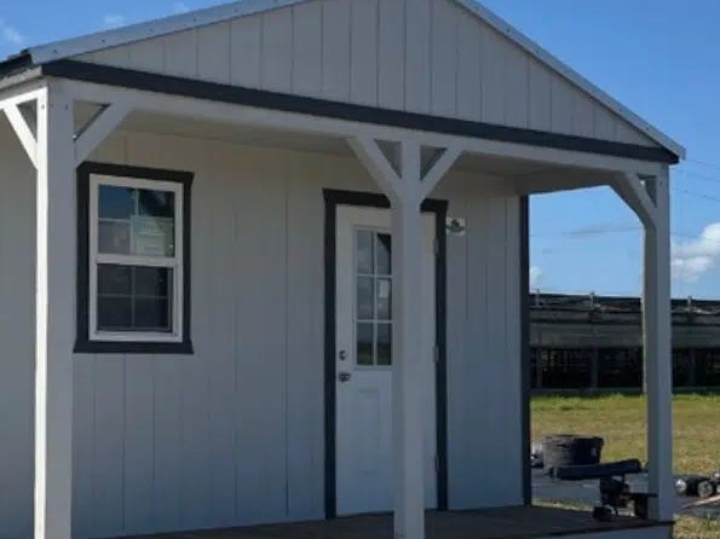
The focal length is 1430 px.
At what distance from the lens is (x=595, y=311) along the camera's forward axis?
88.1 feet

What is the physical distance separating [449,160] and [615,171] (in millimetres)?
1662

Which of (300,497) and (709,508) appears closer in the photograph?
(300,497)

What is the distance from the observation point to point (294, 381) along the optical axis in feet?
28.0

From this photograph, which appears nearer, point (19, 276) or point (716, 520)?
point (19, 276)

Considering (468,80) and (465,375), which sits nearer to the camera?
(468,80)

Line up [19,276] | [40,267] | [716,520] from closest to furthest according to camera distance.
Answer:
1. [40,267]
2. [19,276]
3. [716,520]

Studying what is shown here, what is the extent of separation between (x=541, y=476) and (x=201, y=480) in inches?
279

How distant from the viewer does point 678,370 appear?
95.3 ft

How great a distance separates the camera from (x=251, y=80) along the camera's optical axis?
7036 mm

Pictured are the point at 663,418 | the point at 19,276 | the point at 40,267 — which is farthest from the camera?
the point at 663,418

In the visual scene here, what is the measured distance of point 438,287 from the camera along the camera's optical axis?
9.45 m

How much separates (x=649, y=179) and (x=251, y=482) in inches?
124

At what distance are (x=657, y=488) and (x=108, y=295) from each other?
353 centimetres

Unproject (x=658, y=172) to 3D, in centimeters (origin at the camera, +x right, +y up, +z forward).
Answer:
(184, 60, 916)

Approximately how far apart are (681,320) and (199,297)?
70.9 ft

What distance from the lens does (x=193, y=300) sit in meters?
8.06

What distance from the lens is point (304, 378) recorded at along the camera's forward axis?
28.2 feet

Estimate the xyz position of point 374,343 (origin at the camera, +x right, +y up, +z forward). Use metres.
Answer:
(0.09, -0.47, 9.05)

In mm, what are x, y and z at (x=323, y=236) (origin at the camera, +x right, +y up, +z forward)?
(-227, 203, 8801)

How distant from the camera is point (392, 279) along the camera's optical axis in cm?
835

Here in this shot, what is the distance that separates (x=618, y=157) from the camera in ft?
29.1

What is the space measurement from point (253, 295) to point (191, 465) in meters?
1.07
